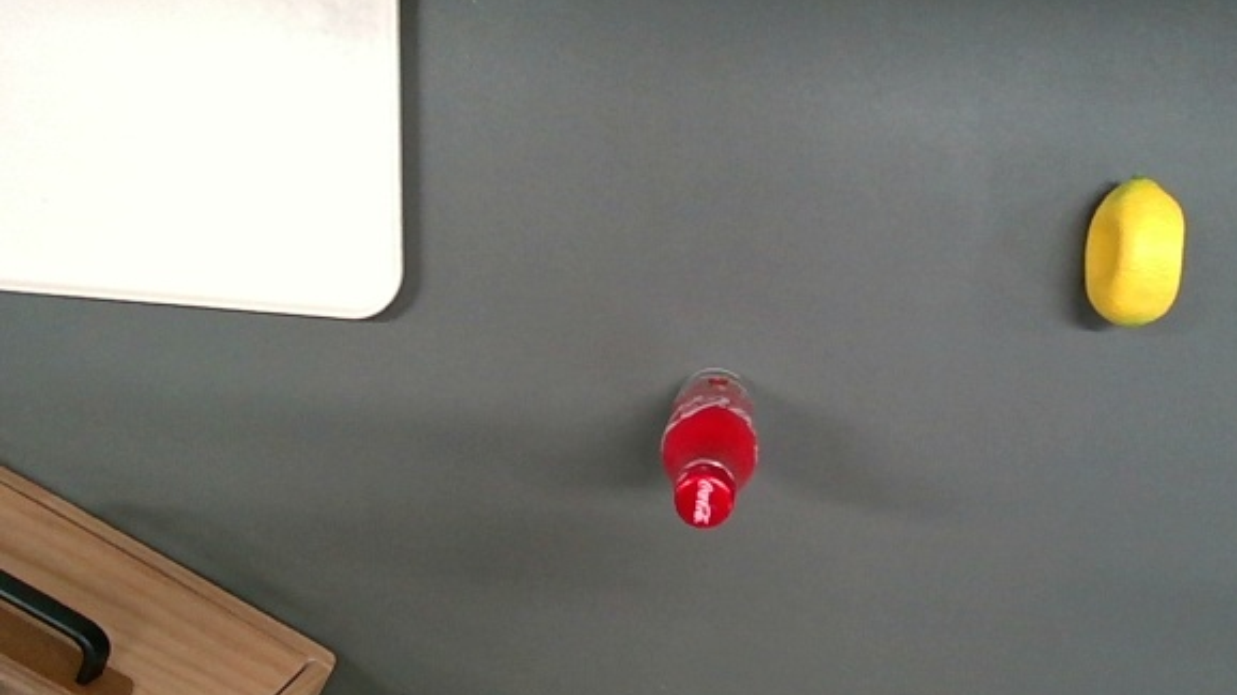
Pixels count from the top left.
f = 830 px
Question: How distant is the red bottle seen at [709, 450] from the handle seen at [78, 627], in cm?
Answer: It comes to 38.3 cm.

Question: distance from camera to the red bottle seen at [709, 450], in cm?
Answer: Approximately 40.6 cm.

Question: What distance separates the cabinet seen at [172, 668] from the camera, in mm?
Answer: 524 mm.

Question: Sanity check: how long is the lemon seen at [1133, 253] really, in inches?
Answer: I'd say 3.4 in.

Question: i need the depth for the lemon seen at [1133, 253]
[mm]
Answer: The lemon seen at [1133, 253] sits about 469 mm away.

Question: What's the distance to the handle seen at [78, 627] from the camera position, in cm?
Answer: 47.1 cm, roughly.

